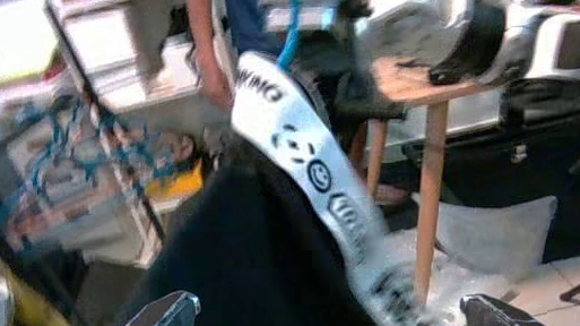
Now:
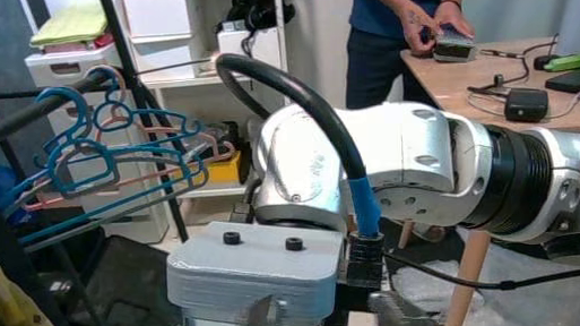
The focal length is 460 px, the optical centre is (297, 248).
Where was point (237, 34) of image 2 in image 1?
[180, 48]
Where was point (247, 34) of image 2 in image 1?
[189, 47]
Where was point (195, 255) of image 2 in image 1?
moved
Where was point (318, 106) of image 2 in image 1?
moved
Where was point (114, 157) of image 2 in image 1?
[91, 163]
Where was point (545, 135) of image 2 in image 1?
moved
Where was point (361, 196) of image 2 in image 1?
moved
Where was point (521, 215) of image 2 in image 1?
moved
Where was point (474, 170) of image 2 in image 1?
moved
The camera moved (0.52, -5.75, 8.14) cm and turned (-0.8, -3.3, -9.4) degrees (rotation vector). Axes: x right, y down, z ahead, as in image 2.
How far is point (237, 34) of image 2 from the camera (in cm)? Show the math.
In image 1: (180, 48)
Lens distortion: small
With the camera's turn undone = (180, 48) rotated by (0.8, 3.3, 9.4) degrees = (241, 28)
Shift in y = 28 - 34 = -6 px, too small to triangulate
Depth ≈ 138.4 cm
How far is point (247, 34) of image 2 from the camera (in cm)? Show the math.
In image 1: (189, 47)
Lens distortion: small
With the camera's turn undone = (189, 47) rotated by (0.8, 3.3, 9.4) degrees = (250, 29)
Shift in y = 29 - 34 = -5 px, too small to triangulate
Depth ≈ 138.2 cm
